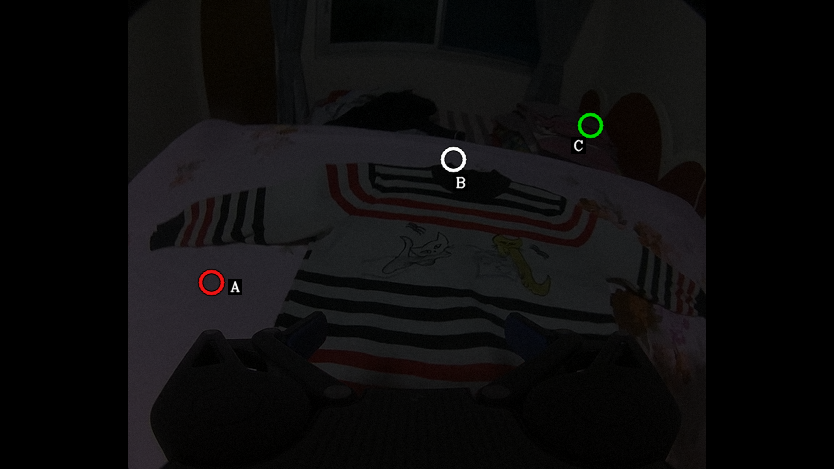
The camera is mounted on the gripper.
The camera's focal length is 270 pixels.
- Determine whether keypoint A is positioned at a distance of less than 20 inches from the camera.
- Yes.
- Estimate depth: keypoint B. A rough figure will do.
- Depth: 22 inches.
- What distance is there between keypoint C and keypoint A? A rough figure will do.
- Looks like 60 inches.
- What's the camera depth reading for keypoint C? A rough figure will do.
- Estimated at 41 inches.
